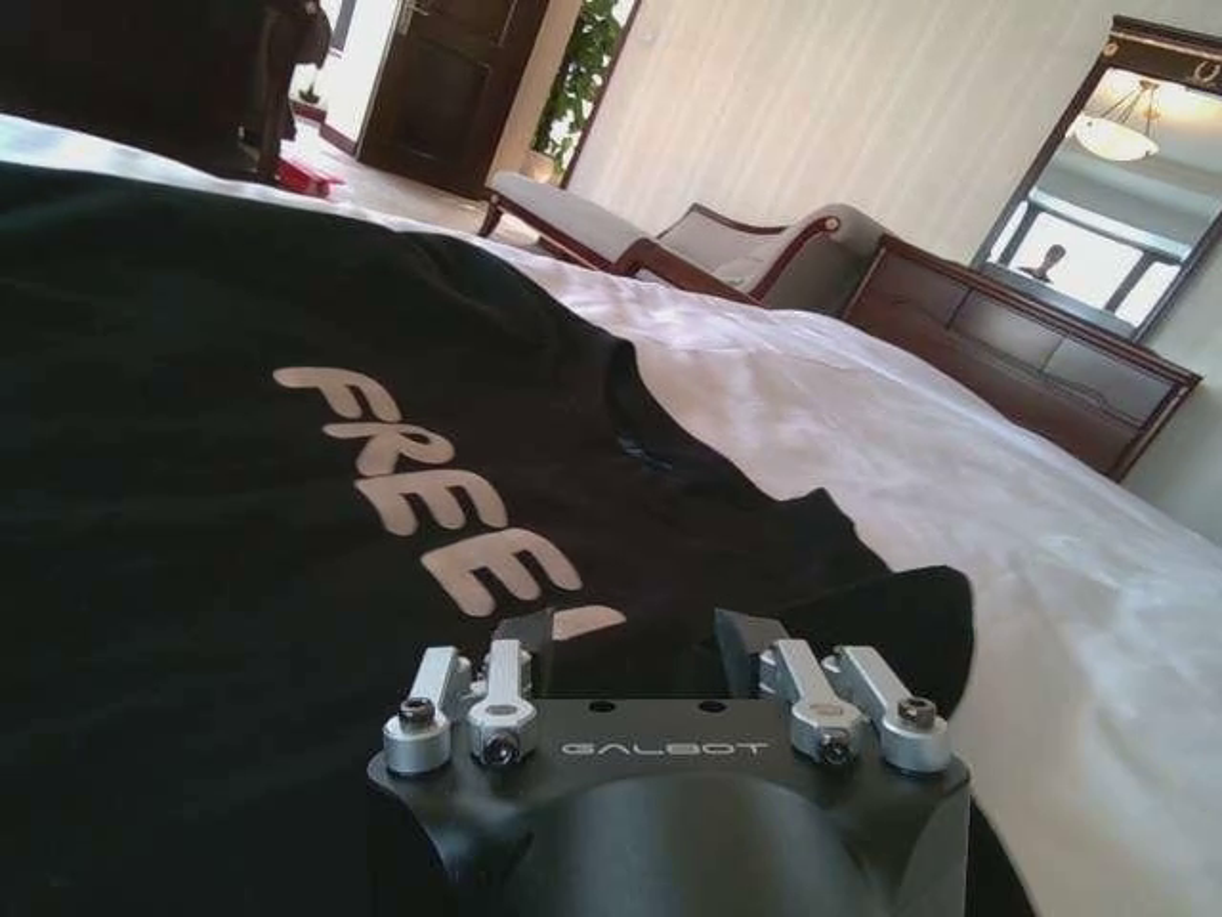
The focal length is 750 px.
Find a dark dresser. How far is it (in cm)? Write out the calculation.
Pixel: (1096, 392)
Endpoints: (865, 276), (1160, 429)
Apparent size = sqrt((1160 - 865)^2 + (429 - 276)^2) = 332 px
Physical size ≈ 111.3 cm
Distance = focal length * physical size / apparent size = 750 * 111.3 / 332 = 251.4 cm
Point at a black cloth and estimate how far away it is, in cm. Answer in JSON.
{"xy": [243, 524], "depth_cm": 22.7}
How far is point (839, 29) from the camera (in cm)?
339.9
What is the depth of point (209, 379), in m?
0.276
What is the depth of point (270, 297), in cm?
33.6
